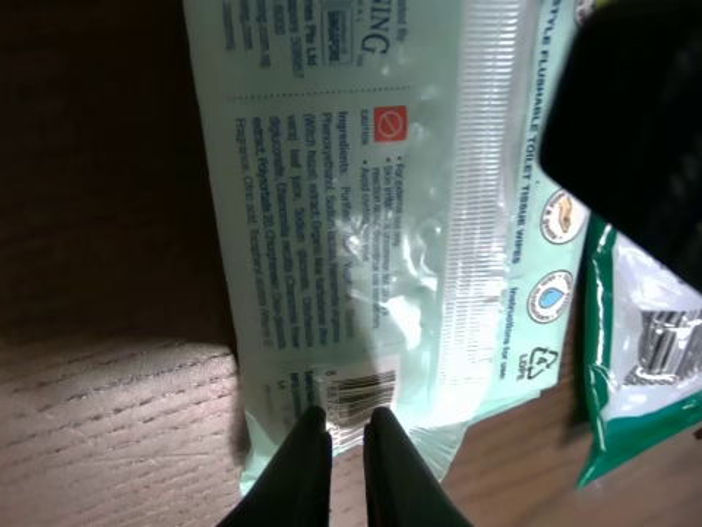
Query: Give the 3D distance separating the spot at 47,475 and the spot at 493,104. Use meters.
Result: 0.112m
Query: At what distance from the camera does the spot at 170,473 appear, in meters?
Result: 0.108m
Query: Need the farther of the spot at 660,479 and the spot at 149,316 from the camera.
Result: the spot at 660,479
Query: Distance of the spot at 47,475 from the lens, in meters?
Result: 0.096m
Query: What's the range from the camera to the spot at 493,104, in meters?
Result: 0.076m
Query: Let me check the distance from the spot at 521,163 to the spot at 54,62. Use meters.
Result: 0.076m
